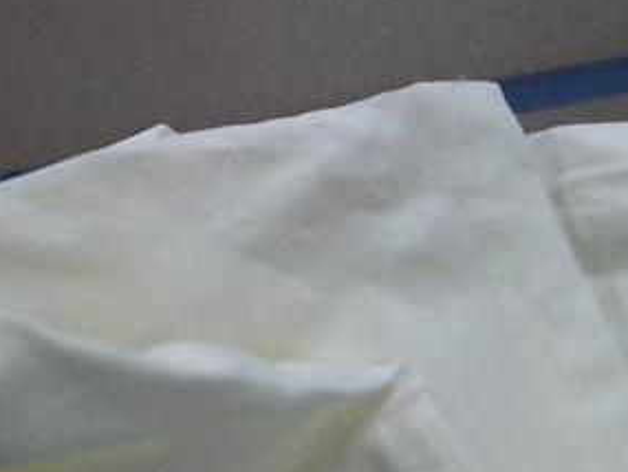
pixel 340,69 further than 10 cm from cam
yes
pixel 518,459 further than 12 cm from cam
yes
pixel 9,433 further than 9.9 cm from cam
yes
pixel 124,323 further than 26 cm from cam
no
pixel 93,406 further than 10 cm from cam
yes
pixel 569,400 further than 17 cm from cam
yes
